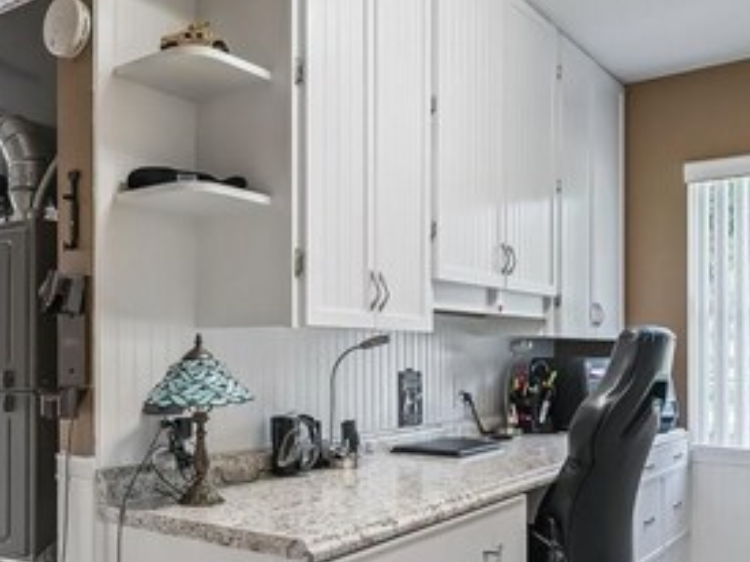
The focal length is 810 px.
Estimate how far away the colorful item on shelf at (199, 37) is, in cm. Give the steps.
Opposite edges: (159, 42), (229, 45)
True size ~ 16.2 cm
Apparent size = sqrt((229 - 159)**2 + (45 - 42)**2) = 70 px
Distance = focal length * true size / apparent size = 810 * 16.2 / 70 = 187.5 cm
